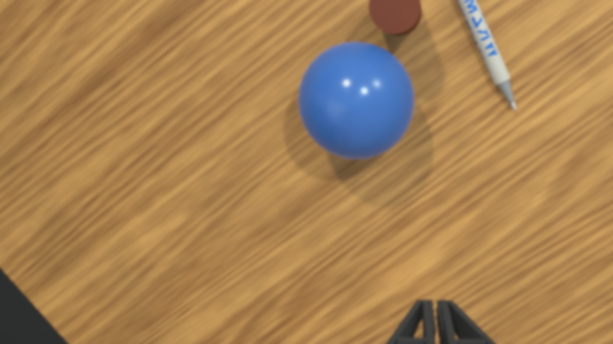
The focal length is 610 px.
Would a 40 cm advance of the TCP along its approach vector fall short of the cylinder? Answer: Nope
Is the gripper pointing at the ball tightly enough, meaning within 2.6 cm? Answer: Nope
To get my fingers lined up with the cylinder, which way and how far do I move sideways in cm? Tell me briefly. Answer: 1.3 cm to the left or so.
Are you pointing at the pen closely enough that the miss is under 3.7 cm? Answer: Nope
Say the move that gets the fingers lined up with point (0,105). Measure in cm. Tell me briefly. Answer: The offset is 27.2 cm to the left and 3.4 cm up.
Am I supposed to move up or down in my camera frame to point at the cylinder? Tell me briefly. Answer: Go up.
